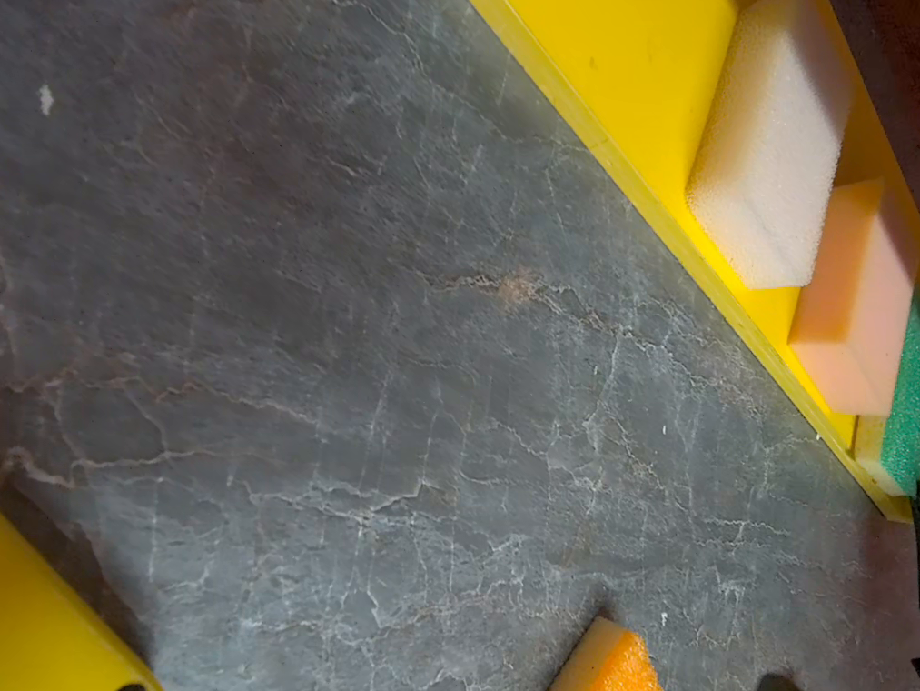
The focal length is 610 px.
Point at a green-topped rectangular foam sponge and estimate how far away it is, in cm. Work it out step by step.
Location: (892, 437)
Edges: (883, 488), (915, 293)
Apparent size = sqrt((915 - 883)**2 + (488 - 293)**2) = 198 px
Actual size ~ 12.0 cm
Depth = focal length * actual size / apparent size = 610 * 12.0 / 198 = 37.0 cm
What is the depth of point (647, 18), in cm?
24.7
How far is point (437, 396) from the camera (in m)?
0.198
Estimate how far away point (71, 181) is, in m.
0.135
